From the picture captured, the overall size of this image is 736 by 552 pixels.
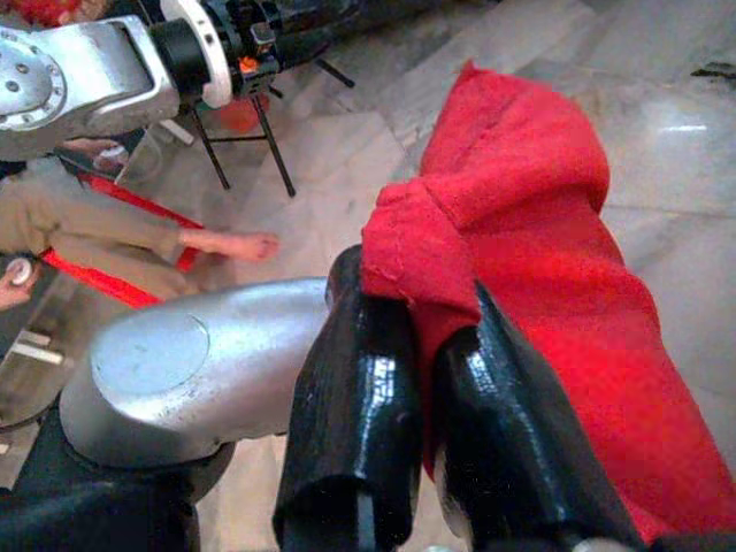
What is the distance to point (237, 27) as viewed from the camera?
0.277 m

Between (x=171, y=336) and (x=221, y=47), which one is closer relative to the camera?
(x=171, y=336)

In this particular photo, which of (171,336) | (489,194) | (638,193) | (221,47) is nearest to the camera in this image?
(489,194)

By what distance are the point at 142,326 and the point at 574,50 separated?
3.931ft

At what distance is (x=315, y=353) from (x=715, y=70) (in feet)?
3.621

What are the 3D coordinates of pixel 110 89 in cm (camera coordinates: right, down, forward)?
(-13.7, -9.6, 24.6)

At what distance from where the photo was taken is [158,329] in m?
0.229

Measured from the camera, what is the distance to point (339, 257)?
7.6cm

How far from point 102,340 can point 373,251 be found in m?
0.207

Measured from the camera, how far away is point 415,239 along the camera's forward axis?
0.227 feet

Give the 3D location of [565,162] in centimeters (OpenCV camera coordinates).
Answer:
(5.3, -2.9, 12.6)

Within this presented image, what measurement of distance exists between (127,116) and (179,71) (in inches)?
1.55

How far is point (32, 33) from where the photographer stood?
0.236m

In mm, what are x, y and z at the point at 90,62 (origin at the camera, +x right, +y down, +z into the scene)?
(-146, -109, 243)

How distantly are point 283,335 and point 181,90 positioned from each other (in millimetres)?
157

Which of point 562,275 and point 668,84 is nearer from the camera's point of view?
point 562,275

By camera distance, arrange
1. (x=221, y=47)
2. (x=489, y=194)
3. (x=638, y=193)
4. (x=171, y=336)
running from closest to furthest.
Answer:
(x=489, y=194) → (x=171, y=336) → (x=221, y=47) → (x=638, y=193)

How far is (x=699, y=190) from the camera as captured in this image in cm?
80.5

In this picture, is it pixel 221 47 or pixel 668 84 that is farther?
pixel 668 84

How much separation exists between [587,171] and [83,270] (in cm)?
141.9

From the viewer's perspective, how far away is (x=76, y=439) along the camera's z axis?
0.740 feet

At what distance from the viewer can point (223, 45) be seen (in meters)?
0.275

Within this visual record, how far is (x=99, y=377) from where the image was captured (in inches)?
8.38
